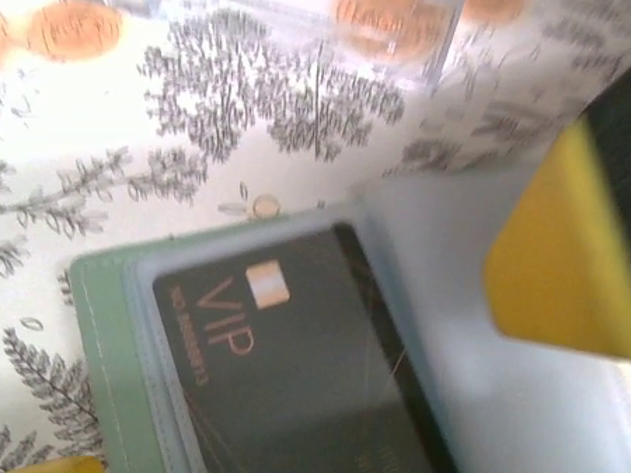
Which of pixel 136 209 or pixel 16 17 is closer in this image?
pixel 136 209

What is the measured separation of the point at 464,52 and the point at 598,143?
0.138 m

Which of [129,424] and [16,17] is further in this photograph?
[16,17]

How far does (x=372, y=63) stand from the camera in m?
0.192

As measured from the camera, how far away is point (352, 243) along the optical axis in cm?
14.8

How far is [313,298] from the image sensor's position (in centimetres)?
13.9

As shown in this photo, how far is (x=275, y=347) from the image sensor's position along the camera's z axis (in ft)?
0.438

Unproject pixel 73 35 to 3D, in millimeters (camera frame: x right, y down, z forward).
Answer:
(-78, -64, 189)

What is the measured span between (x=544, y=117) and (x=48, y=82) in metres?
0.162

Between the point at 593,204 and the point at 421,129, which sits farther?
the point at 421,129

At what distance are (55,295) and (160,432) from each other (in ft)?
0.158

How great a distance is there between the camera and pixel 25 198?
6.33 inches

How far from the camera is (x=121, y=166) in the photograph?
167mm

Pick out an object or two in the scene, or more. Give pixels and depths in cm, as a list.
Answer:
- grey-green card holder (104, 375): 13.4 cm

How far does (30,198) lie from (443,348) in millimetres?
121

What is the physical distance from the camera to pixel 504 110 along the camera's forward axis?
186mm

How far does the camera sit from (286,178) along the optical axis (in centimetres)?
16.9

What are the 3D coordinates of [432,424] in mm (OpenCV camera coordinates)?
(28, 45, 127)
